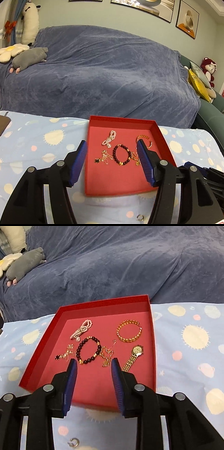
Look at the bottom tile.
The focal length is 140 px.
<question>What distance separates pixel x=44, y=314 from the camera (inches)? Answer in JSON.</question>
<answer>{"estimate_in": 36.8}</answer>
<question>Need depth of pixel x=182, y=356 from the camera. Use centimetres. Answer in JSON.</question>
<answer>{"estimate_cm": 23.4}</answer>
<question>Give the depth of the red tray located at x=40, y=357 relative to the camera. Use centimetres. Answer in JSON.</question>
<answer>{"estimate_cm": 27.7}</answer>
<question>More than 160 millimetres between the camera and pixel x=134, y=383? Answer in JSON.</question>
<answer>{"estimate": false}</answer>
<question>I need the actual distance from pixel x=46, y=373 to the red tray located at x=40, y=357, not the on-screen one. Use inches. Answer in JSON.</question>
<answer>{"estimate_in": 1.5}</answer>
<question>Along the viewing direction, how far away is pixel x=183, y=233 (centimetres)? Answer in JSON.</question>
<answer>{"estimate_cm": 68.3}</answer>
